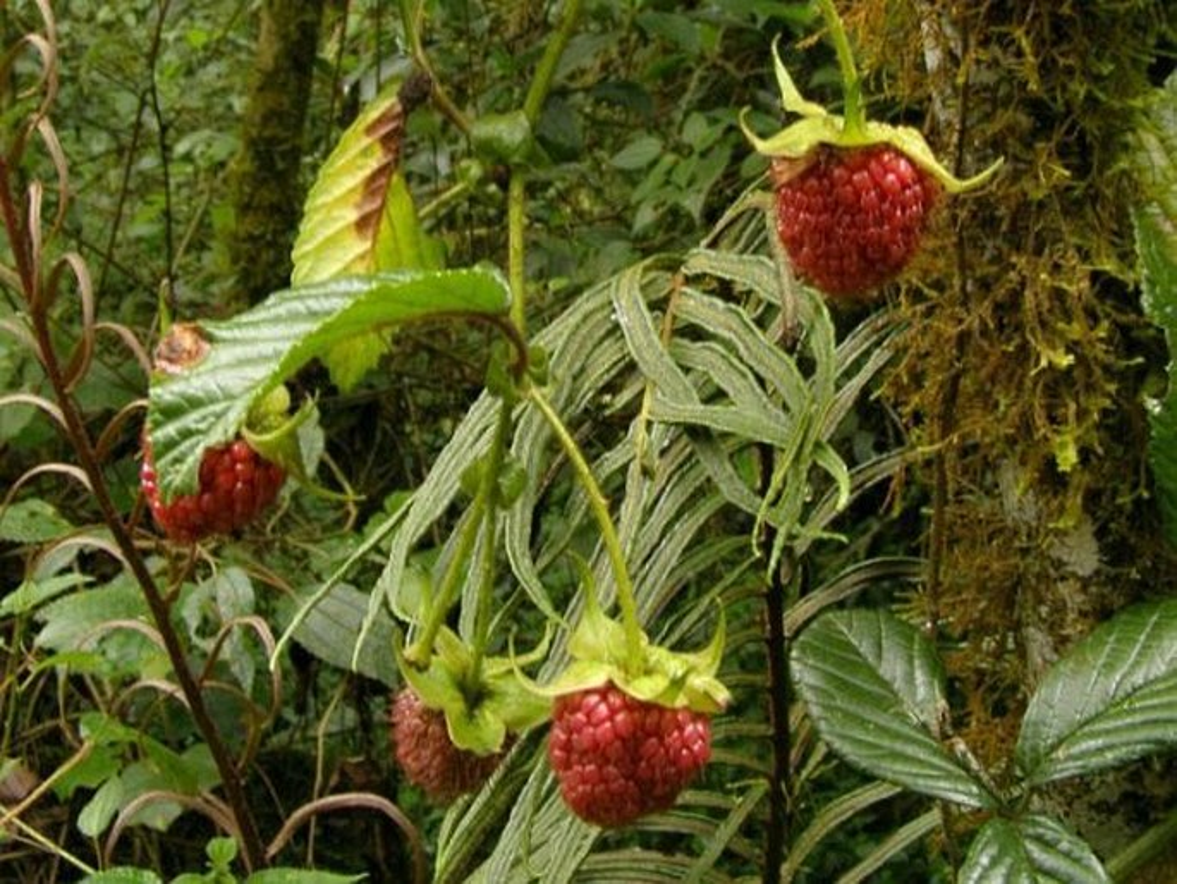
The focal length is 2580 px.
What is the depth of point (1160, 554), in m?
0.552
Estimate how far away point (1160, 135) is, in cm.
55.2
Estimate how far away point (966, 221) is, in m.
0.569
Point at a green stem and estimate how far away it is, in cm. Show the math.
Position in the image: (603, 525)
Edges: (535, 387), (638, 666)
Size in the image = sqrt((638 - 535)^2 + (666 - 387)^2) = 297 px
Physical size: about 5.0 cm
Depth = focal length * physical size / size in the image = 2580 * 5.0 / 297 = 43.4 cm
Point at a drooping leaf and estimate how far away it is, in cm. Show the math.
Position in the image: (289, 349)
Edges: (148, 429), (485, 267)
Size in the image = sqrt((485 - 148)^2 + (429 - 267)^2) = 374 px
Physical size: about 5.7 cm
Depth = focal length * physical size / size in the image = 2580 * 5.7 / 374 = 39.3 cm
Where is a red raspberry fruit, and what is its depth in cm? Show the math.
Position in the image: (853, 215)
Edges: (786, 250), (932, 178)
Size in the image = sqrt((932 - 786)^2 + (250 - 178)^2) = 163 px
Physical size: about 3.0 cm
Depth = focal length * physical size / size in the image = 2580 * 3.0 / 163 = 47.5 cm
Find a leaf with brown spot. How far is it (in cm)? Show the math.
Position in the image: (363, 215)
Edges: (339, 384), (397, 78)
Size in the image = sqrt((397 - 339)^2 + (384 - 78)^2) = 311 px
Physical size: about 6.1 cm
Depth = focal length * physical size / size in the image = 2580 * 6.1 / 311 = 50.6 cm
